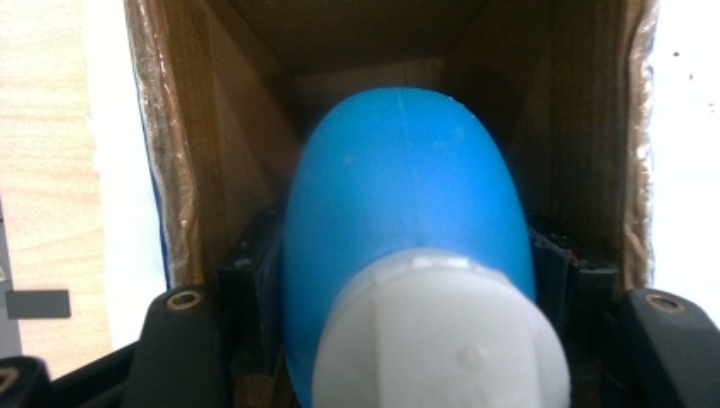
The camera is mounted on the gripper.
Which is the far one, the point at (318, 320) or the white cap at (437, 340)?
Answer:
the point at (318, 320)
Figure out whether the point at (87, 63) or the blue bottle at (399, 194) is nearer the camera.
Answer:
the blue bottle at (399, 194)
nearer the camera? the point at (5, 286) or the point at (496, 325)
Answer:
the point at (496, 325)
